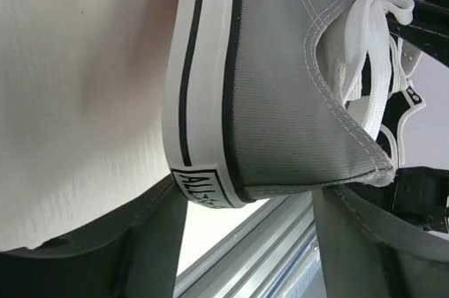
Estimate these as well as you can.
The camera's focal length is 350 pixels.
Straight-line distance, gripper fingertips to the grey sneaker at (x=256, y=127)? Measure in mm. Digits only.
39
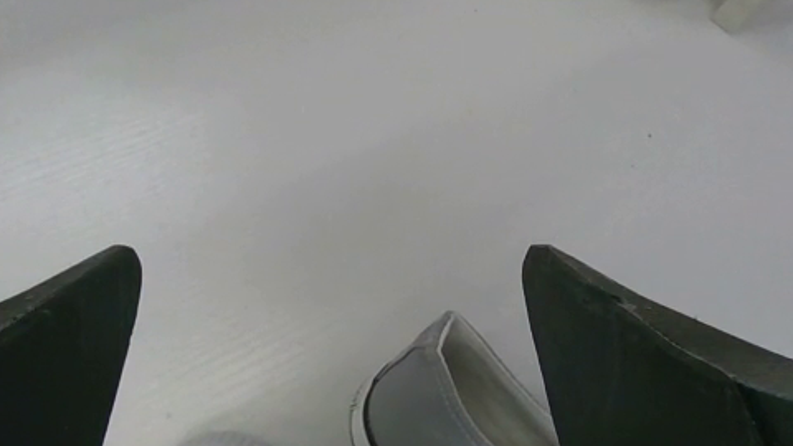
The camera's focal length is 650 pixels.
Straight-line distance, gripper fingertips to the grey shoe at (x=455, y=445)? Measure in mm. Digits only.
150
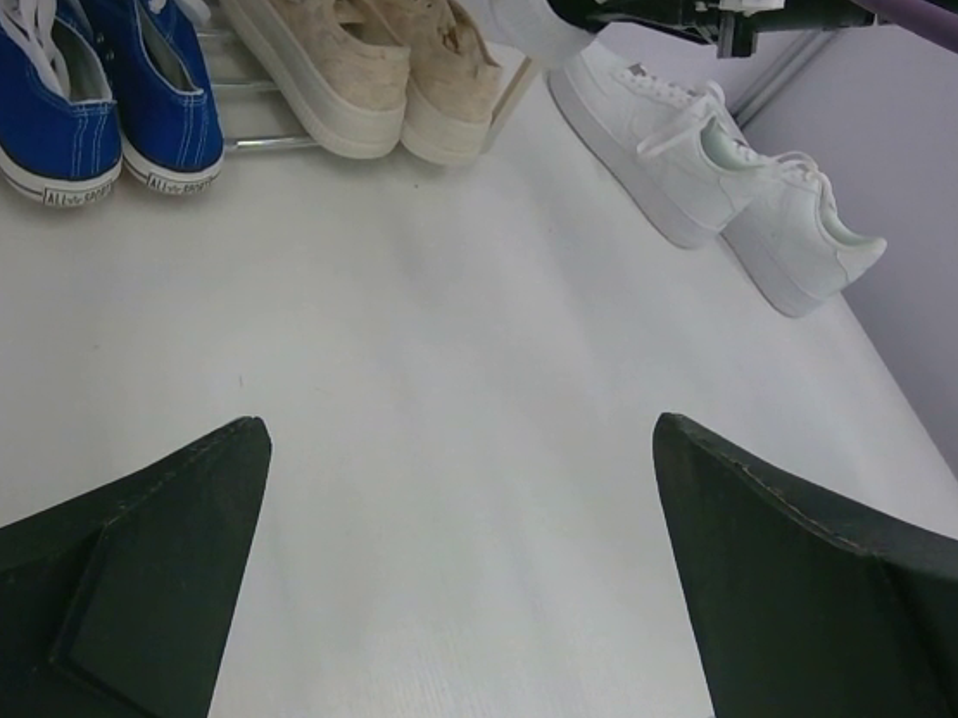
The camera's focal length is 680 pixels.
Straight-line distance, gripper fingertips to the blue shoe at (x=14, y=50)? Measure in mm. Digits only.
381
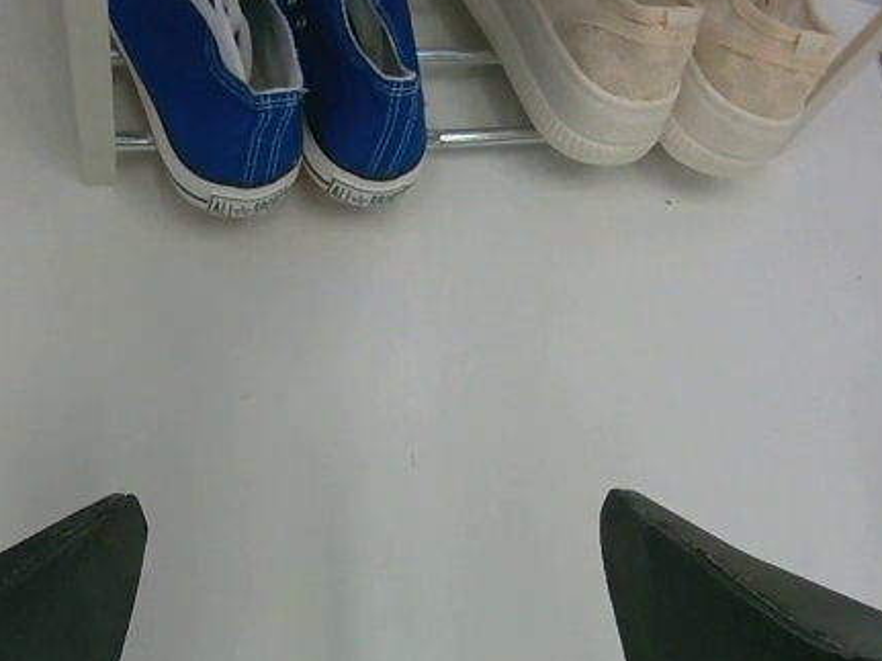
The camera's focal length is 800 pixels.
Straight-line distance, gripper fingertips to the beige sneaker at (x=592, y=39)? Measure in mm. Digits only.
355
